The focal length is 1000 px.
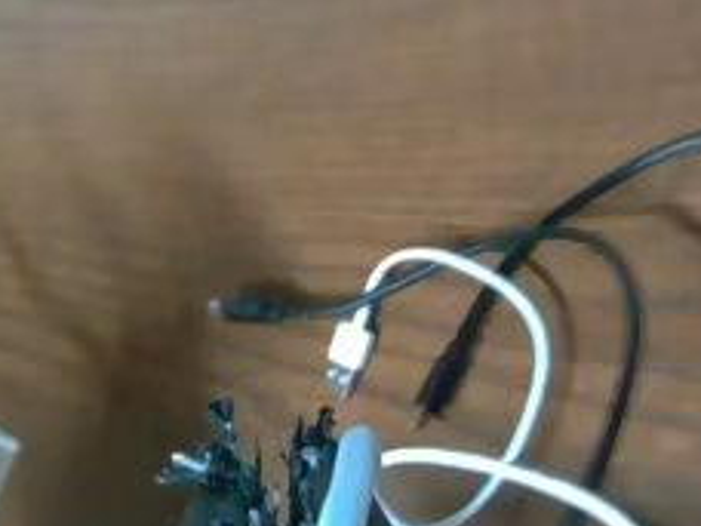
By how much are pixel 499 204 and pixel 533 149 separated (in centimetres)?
2.3

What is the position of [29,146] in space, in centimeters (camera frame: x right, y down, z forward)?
(-17.2, -6.2, 51.6)

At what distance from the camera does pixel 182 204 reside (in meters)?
0.45

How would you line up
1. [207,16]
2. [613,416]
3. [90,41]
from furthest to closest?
[90,41] → [207,16] → [613,416]

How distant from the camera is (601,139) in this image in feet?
1.16

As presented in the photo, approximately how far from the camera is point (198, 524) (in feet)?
0.27

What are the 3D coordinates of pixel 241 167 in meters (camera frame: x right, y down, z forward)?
(-0.048, -0.042, 0.434)

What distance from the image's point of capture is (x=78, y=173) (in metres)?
0.49

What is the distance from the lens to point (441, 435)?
0.35 meters

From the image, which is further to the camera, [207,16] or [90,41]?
[90,41]

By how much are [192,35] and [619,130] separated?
0.719 ft

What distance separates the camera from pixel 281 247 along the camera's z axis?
0.41 metres

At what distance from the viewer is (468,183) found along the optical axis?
0.37 m

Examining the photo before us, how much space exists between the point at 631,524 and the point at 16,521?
0.27 metres

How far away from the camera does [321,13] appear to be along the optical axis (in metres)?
0.43

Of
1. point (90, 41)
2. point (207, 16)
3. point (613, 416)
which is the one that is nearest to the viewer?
point (613, 416)

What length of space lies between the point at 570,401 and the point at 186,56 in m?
0.25

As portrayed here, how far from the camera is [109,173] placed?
47.8cm

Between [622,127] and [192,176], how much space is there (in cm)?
19.1

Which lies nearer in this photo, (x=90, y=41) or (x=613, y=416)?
(x=613, y=416)

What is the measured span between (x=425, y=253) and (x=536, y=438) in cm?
7.8

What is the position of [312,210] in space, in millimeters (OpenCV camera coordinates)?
(-16, -22, 407)
